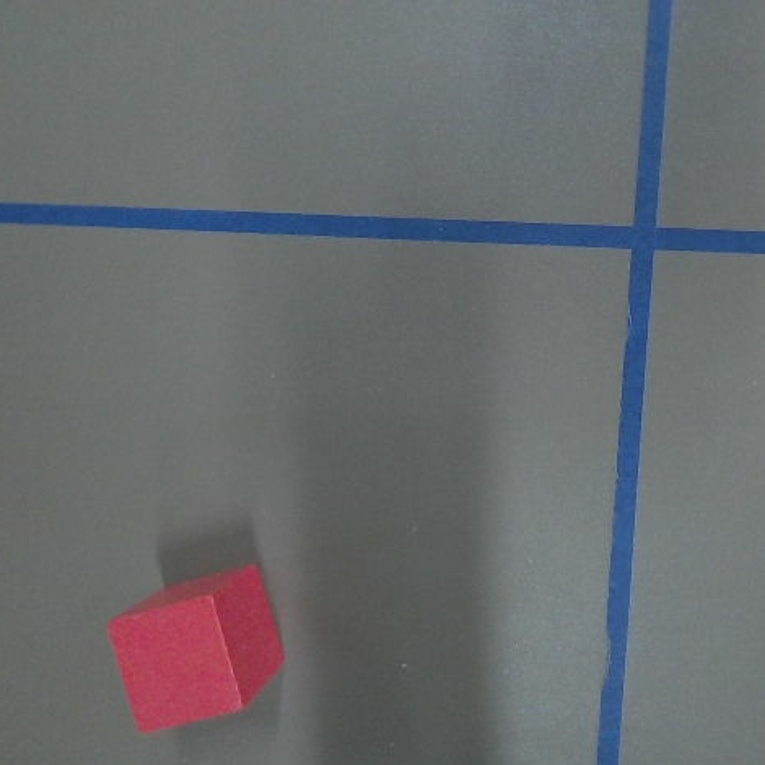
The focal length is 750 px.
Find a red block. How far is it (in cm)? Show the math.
Pixel: (199, 650)
Edge pixels: (179, 585), (216, 715)
Size in the image = sqrt((216 - 179)^2 + (715 - 585)^2) = 135 px
Physical size ≈ 6.1 cm
Distance from the camera = focal length * physical size / size in the image = 750 * 6.1 / 135 = 33.9 cm
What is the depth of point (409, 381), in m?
0.357
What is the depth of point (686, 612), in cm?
35.1
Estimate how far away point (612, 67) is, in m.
0.342
